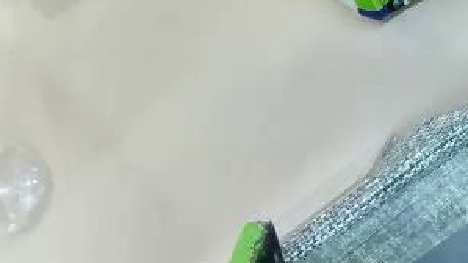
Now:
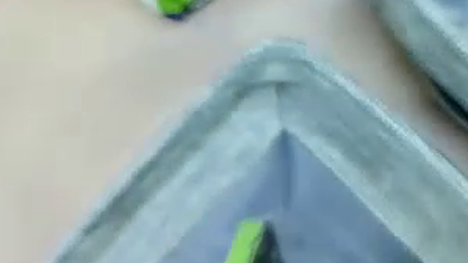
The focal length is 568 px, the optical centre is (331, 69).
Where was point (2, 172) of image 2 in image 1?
[122, 180]
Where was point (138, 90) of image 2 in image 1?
[311, 105]
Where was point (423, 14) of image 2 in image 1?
out of view
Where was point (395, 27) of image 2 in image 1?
out of view
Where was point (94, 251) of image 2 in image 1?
out of view
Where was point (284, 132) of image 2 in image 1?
out of view
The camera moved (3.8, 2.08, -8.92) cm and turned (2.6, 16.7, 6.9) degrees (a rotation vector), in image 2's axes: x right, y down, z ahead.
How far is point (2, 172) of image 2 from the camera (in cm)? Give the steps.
In image 1: (122, 180)
Lens distortion: too large to triangulate
Depth ≈ 33.1 cm
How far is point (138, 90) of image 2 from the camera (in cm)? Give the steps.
In image 1: (311, 105)
Lens distortion: too large to triangulate
Depth ≈ 33.6 cm
